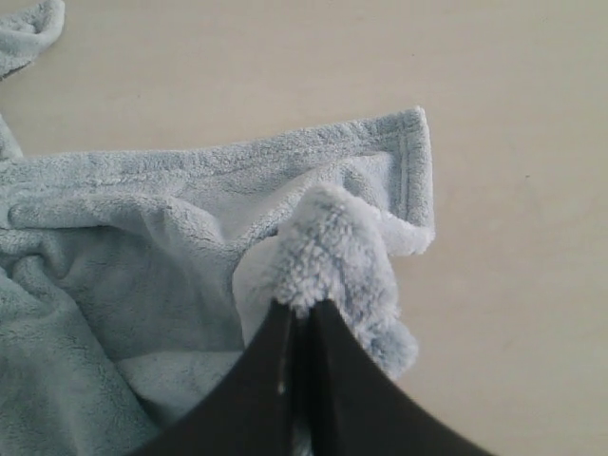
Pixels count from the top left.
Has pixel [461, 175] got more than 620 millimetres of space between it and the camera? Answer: No.
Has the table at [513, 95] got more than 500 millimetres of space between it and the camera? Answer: No.
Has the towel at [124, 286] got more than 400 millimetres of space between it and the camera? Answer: No.
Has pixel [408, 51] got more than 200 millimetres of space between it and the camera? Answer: Yes.
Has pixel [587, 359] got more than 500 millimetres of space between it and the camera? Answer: No.
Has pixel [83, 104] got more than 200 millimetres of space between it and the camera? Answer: Yes.
